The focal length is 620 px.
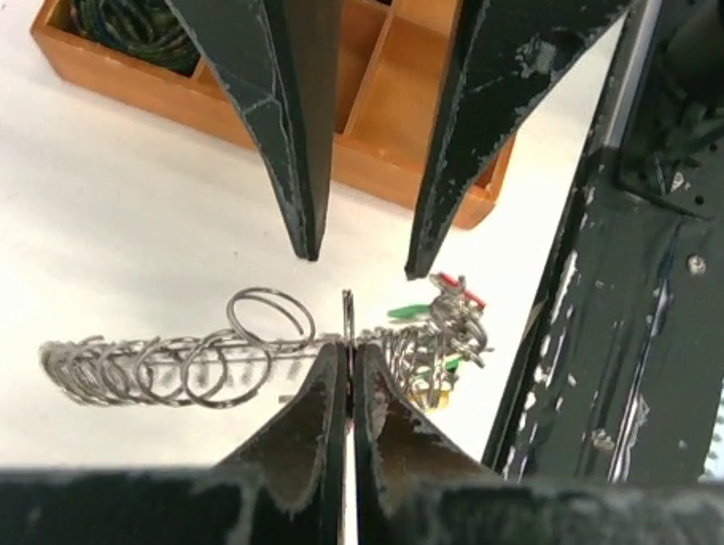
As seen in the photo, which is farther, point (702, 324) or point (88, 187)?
point (702, 324)

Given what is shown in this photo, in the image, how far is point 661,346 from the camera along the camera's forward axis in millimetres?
371

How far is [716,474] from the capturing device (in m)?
0.358

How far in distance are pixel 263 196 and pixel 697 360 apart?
0.277 meters

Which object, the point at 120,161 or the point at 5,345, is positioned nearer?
the point at 5,345

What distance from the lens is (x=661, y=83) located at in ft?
1.323

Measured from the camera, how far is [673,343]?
14.67 inches

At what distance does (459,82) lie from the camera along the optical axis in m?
0.095

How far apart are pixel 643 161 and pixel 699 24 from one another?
84 millimetres

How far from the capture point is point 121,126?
36.0 centimetres

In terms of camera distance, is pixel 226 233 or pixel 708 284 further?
pixel 708 284

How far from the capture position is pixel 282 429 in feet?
0.304

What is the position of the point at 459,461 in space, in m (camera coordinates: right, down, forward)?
(0.013, 0.025, 0.081)

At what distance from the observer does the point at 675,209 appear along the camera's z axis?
39.0 centimetres

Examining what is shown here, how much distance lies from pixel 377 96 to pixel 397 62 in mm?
24

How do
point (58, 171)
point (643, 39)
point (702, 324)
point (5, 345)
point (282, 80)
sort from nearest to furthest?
point (282, 80)
point (5, 345)
point (58, 171)
point (702, 324)
point (643, 39)

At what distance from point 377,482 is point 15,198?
0.341 m

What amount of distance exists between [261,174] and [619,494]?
1.139ft

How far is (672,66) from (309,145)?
0.358 m

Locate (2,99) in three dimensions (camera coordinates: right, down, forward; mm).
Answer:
(-208, -100, 355)

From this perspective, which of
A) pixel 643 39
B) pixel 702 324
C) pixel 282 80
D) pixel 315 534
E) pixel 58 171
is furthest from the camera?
pixel 643 39

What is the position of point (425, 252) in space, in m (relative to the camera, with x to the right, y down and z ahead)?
(0.014, -0.004, 0.140)

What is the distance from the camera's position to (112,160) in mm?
355
